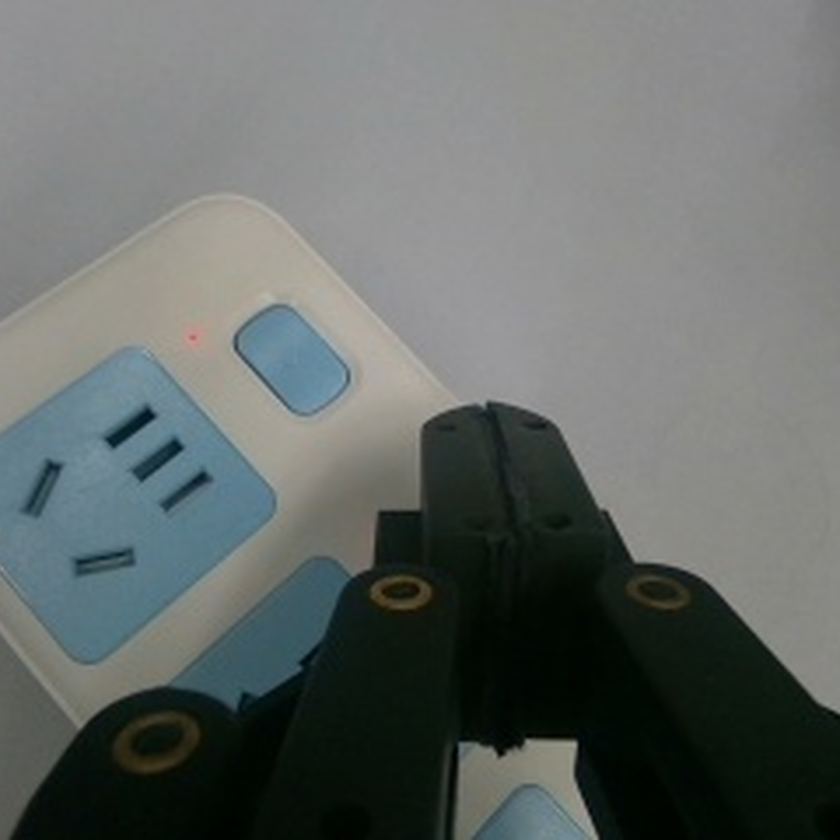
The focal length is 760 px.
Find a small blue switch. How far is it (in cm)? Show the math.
Position in the image: (292, 362)
Edges: (252, 318), (333, 400)
Apparent size = sqrt((333 - 252)**2 + (400 - 318)**2) = 115 px
Actual size ~ 1.8 cm
Depth = focal length * actual size / apparent size = 760 * 1.8 / 115 = 11.9 cm
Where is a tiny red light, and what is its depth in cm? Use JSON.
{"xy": [194, 334], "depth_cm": 11.8}
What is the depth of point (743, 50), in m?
0.20
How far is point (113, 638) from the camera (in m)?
0.10
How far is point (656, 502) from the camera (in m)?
0.15
